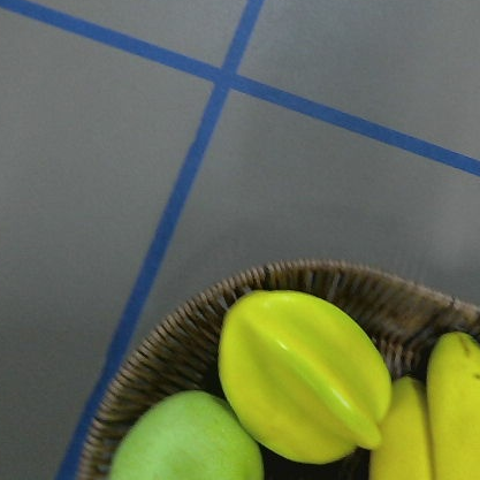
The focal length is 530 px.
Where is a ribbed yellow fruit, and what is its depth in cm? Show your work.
Location: (306, 382)
Opposite edges: (220, 377), (389, 377)
Apparent span = 389 - 220 = 169 px
True span: about 7.9 cm
Depth = focal length * true span / apparent span = 530 * 7.9 / 169 = 24.8 cm
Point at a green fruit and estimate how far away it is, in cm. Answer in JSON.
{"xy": [191, 436], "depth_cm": 22.4}
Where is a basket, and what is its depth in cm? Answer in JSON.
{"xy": [403, 315], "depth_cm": 27.4}
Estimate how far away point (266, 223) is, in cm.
32.4
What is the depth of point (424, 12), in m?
0.354
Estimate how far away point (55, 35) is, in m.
0.317
